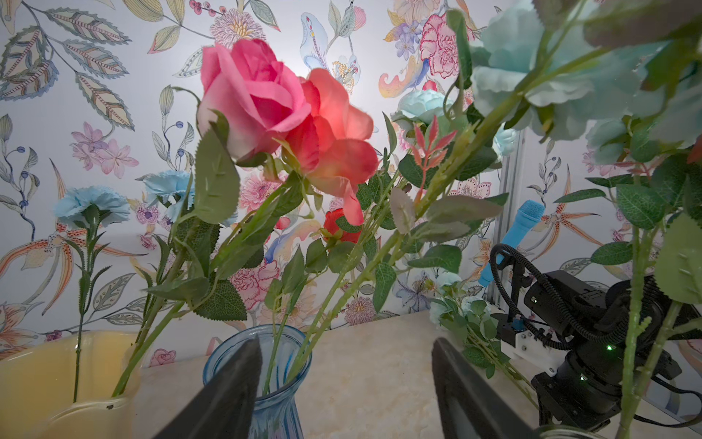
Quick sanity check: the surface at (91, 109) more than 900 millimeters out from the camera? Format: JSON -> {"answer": false}
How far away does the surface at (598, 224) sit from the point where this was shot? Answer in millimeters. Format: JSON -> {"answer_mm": 567}
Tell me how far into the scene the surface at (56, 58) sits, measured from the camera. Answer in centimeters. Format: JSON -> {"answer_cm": 40.4}
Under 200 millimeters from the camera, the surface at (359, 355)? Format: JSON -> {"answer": false}
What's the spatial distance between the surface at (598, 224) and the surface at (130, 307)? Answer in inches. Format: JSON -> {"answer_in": 40.2}
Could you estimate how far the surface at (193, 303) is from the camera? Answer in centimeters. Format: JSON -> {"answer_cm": 17.2}
